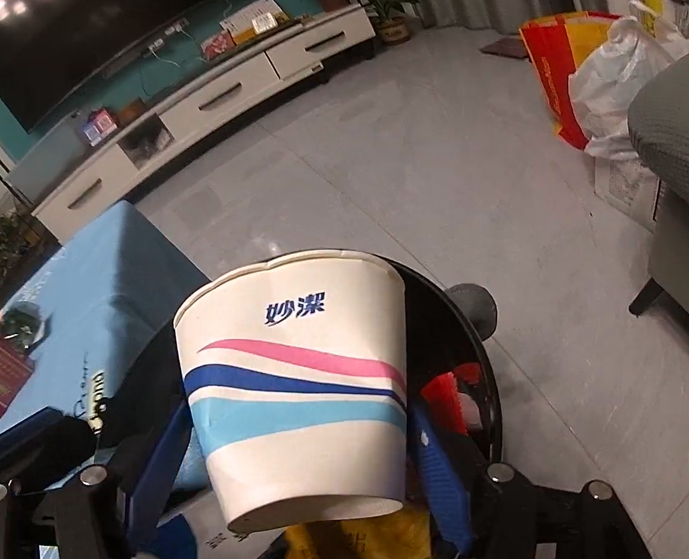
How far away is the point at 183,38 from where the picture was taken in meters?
1.53

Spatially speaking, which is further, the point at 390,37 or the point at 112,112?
the point at 390,37

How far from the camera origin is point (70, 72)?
4.260ft

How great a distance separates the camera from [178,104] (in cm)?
150.5

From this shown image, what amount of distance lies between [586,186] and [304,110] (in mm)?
1290

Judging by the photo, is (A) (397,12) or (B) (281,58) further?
(A) (397,12)

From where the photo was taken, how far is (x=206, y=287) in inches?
4.92

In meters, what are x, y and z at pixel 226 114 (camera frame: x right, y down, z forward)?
(-0.556, -0.825, 1.645)

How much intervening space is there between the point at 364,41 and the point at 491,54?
710 mm

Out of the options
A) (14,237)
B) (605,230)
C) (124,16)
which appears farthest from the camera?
(14,237)

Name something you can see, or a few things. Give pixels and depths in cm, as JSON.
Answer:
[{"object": "white paper cup", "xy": [298, 389], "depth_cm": 9.6}]

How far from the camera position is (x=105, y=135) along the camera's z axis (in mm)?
1458

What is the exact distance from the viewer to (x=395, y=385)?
0.331 feet

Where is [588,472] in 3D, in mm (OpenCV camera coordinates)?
(362, 263, 396)

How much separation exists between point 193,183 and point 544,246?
4.660 feet

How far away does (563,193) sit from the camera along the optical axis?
748 millimetres

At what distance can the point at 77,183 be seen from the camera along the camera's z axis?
1.44 metres

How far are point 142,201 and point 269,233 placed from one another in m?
1.06
